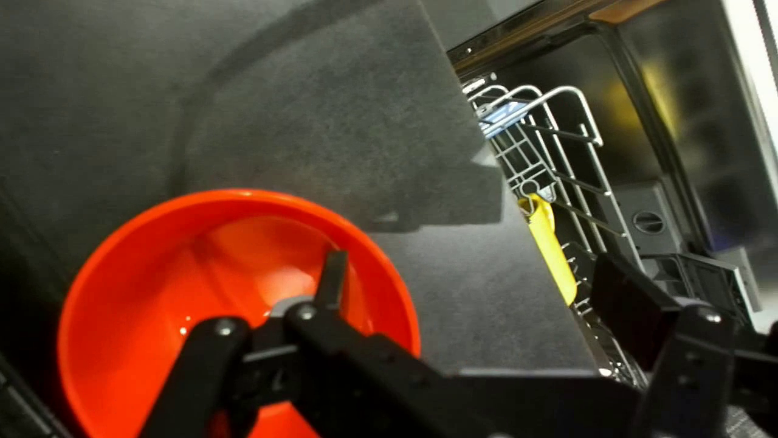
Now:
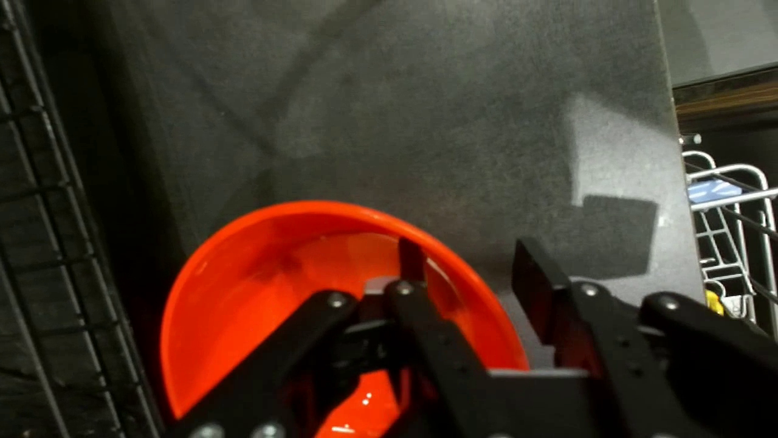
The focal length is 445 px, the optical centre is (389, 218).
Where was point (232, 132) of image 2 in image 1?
[72, 163]
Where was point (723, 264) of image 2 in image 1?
[531, 165]
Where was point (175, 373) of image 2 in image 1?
[93, 403]
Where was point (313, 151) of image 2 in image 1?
[163, 159]
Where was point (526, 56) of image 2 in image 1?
[324, 33]
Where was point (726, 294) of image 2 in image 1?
[539, 187]
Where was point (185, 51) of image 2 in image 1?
out of view
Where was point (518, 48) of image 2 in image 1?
[315, 27]
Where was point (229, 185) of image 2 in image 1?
[86, 216]
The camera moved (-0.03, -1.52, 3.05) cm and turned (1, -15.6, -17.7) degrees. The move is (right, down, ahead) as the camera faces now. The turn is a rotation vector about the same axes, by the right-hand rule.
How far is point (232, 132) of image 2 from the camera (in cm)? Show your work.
In image 1: (72, 163)
Lens distortion: small
With the camera's turn undone = (72, 163) rotated by (-1, 15.6, 17.7) degrees = (252, 113)
Shift in x = 252 − 232 = 20 px
Pixels from centre = 252 − 389 = -137 px
Depth = (focal length × move right − pixels from centre × move ahead) ÷ shift = (445 × (-0.03) − (-137) × 3.05) ÷ 20 = (-13.35 − (-417.85)) ÷ 20 = 404.5 ÷ 20 = 20.2 cm
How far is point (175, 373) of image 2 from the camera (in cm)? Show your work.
In image 1: (93, 403)
Lens distortion: small
With the camera's turn undone = (93, 403) rotated by (-1, 15.6, 17.7) degrees = (206, 317)
Shift in y = 317 − 373 = -56 px
Pixels from centre = 317 − 218 = 99 px
Depth = (focal length × move down − pixels from centre × move ahead) ÷ shift = (445 × (-1.52) − 99 × 3.05) ÷ (-56) = (-676.4 − 301.95) ÷ (-56) = -978.35 ÷ (-56) = 17.5 cm
